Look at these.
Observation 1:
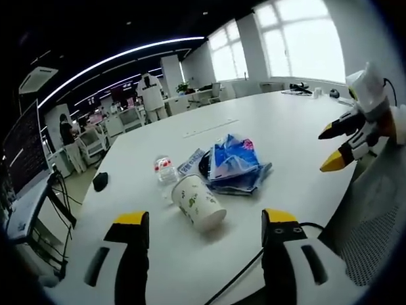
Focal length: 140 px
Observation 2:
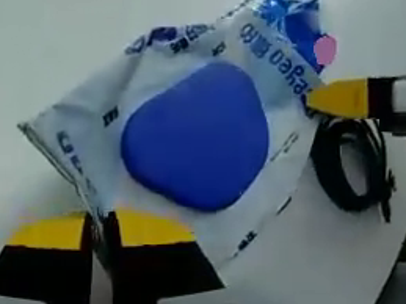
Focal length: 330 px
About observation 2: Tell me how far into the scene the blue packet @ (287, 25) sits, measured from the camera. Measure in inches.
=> 12.5 inches.
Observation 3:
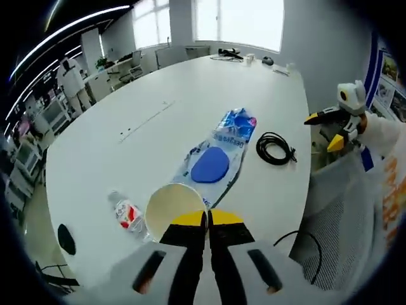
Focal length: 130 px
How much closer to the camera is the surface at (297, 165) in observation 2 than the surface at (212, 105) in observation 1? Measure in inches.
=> 37.6 inches.
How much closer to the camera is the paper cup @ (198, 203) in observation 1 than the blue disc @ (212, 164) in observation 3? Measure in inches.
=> 4.8 inches.
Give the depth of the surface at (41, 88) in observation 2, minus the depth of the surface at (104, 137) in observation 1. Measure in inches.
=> -82.8 inches.
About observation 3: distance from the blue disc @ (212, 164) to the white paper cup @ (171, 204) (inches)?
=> 7.8 inches.
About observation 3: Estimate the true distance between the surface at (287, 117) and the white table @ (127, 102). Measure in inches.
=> 30.8 inches.
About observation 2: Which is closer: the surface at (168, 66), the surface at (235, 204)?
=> The surface at (168, 66).
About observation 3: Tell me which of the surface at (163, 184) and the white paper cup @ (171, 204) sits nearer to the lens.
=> The white paper cup @ (171, 204).
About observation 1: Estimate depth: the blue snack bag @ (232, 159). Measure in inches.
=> 10.1 inches.
